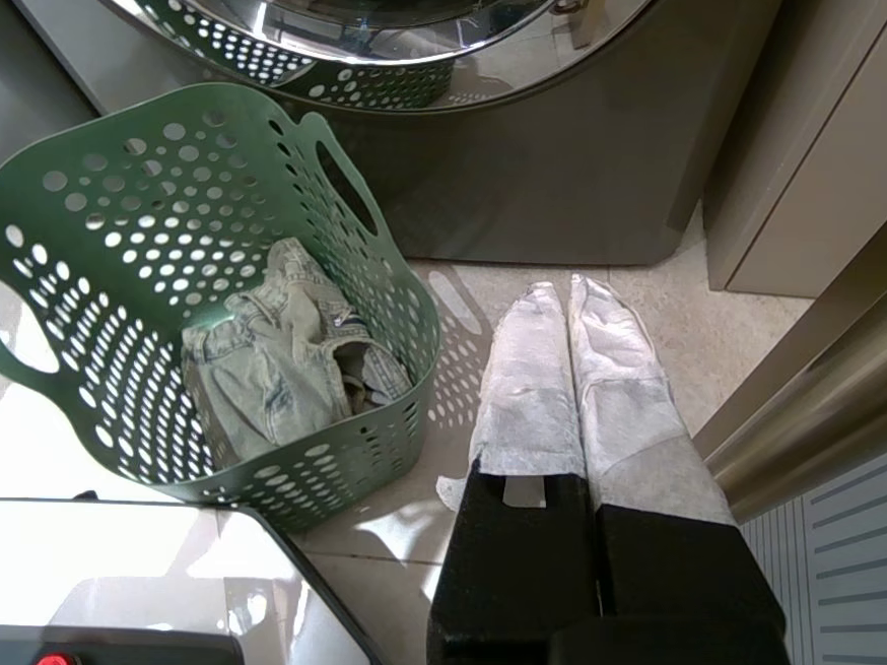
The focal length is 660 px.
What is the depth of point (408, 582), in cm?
71.9
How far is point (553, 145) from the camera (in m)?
0.65
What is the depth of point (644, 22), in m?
0.51
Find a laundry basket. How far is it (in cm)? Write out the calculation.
Location: (139, 209)
Endpoints: (89, 123), (316, 522)
Size in the image = √((316 - 89)² + (522 - 123)²) = 459 px
True size ≈ 43.9 cm
Distance = focal length × true size / size in the image = 660 × 43.9 / 459 = 63.1 cm
